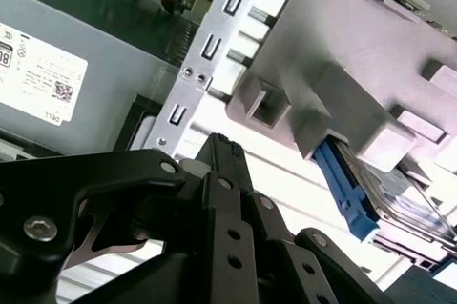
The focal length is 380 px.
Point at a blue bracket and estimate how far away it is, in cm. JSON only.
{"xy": [349, 196], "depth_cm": 27.0}
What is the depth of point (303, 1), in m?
0.31
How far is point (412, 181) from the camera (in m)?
0.35
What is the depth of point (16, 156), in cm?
21.7
